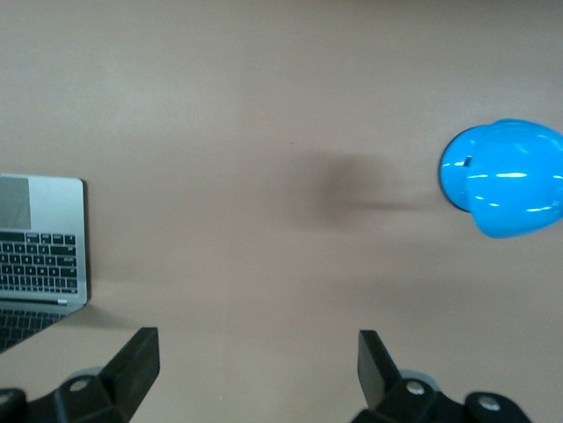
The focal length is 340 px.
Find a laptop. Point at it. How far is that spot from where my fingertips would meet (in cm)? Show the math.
Where the fingertips would meet: at (261, 337), depth ≈ 16.4 cm
Laptop: at (44, 260), depth ≈ 55.1 cm
Forward = object depth − fingertip depth = 55.1 − 16.4 = 38.7 cm
Right of the fingertips ≈ -38.0 cm
Down from the fingertips ≈ 1.8 cm
Total distance = √(forward² + right² + down²) = √(38.7² + (-38.0)² + 1.8²) = 54.3 cm
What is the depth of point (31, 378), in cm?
59.6
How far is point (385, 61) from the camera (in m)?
0.516
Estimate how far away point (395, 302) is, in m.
0.581
